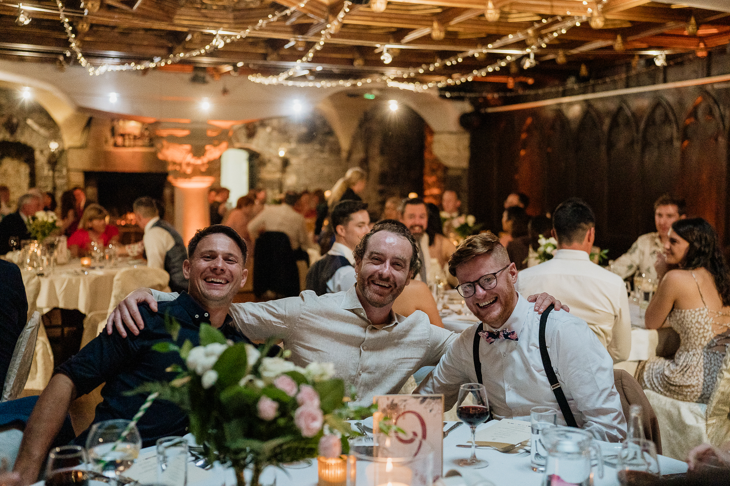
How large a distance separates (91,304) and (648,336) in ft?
14.6

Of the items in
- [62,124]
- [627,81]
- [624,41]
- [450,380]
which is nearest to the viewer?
[450,380]

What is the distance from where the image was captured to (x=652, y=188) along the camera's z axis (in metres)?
8.16

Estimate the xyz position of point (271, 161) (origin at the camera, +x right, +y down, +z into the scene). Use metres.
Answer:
(-1.80, -1.56, 12.65)

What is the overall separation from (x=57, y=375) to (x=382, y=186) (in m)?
10.6

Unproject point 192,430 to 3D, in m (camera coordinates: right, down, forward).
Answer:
(-0.32, 0.34, 1.21)

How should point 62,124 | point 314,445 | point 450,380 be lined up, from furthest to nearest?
point 62,124 → point 450,380 → point 314,445

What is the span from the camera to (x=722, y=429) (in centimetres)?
331

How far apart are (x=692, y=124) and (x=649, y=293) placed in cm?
386

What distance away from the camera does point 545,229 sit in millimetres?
5475

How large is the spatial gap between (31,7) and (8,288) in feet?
13.7

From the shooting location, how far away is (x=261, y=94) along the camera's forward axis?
34.7ft

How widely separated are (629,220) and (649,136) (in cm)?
110

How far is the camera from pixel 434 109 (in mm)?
11443

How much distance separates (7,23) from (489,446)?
7.71m

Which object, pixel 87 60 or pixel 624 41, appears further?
pixel 87 60

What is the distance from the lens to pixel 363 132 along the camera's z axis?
41.5 feet

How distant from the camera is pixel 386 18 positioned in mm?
6625

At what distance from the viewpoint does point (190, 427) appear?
127 cm

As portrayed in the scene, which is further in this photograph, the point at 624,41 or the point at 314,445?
the point at 624,41

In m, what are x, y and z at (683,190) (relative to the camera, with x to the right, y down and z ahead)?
(3.76, -0.62, 7.74)

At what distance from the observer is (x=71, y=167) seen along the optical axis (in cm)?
1092

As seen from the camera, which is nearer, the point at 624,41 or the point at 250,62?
the point at 624,41
